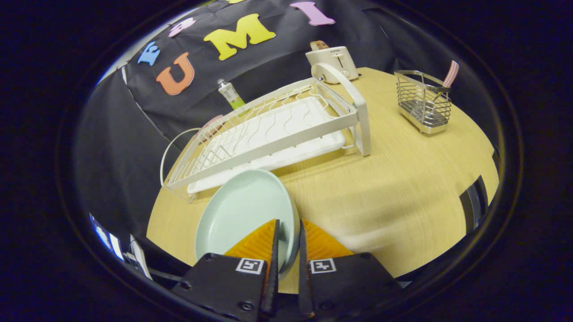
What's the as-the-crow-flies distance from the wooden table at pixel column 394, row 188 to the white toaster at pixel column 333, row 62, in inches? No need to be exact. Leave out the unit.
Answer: 18
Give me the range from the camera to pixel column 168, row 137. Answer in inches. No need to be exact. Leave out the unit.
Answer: 33
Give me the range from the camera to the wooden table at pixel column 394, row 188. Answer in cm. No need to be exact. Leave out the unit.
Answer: 14
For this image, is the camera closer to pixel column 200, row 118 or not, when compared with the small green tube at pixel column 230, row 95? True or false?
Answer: False
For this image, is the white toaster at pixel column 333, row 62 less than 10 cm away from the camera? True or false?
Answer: False
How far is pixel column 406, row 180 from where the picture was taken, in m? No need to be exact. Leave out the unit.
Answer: 0.14
